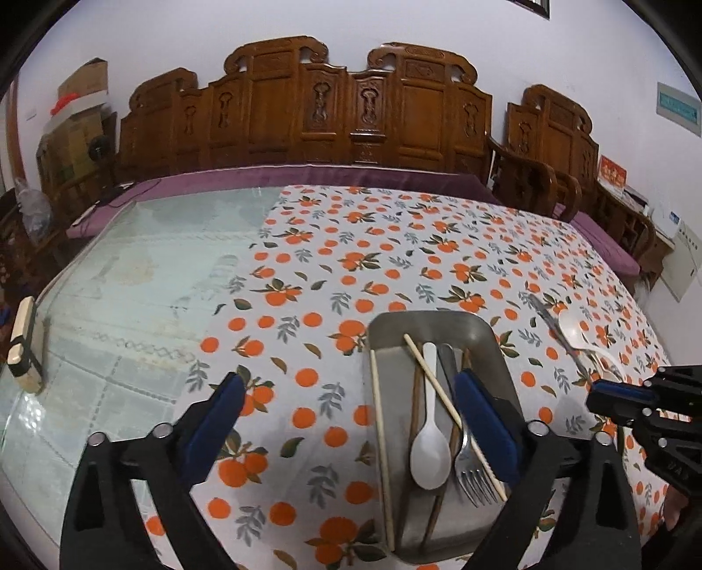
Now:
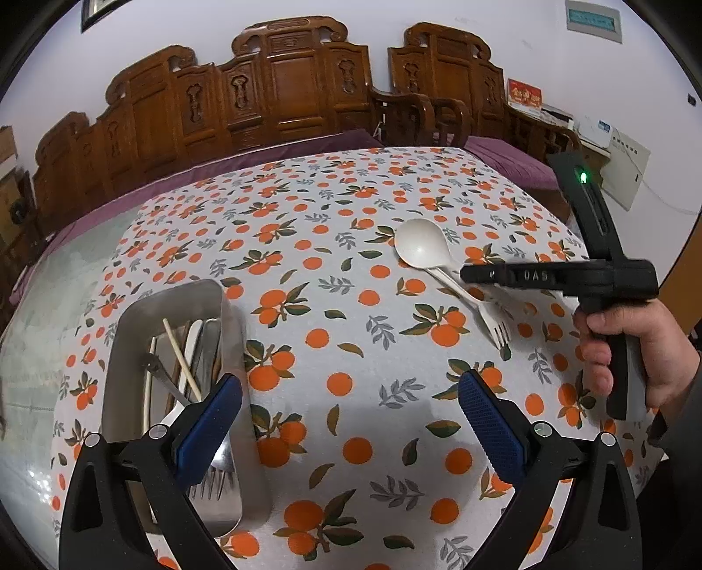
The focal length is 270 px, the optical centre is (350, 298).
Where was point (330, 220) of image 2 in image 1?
[508, 276]
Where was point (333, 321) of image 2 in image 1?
[535, 367]
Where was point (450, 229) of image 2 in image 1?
[585, 307]
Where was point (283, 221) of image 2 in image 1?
[470, 264]
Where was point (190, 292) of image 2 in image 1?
[447, 320]
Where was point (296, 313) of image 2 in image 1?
[510, 355]
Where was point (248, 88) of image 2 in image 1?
[377, 103]
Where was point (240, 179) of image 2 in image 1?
[402, 202]
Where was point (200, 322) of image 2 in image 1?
[433, 344]
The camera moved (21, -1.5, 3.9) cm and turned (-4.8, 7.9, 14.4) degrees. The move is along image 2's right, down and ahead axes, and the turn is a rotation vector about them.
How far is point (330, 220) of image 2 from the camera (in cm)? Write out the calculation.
Match in image 1: (508, 276)
Lens distortion: too large to triangulate
Depth: about 37.0 cm
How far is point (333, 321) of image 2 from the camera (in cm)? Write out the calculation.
Match in image 1: (535, 367)
Lens distortion: too large to triangulate
Depth: about 25.3 cm
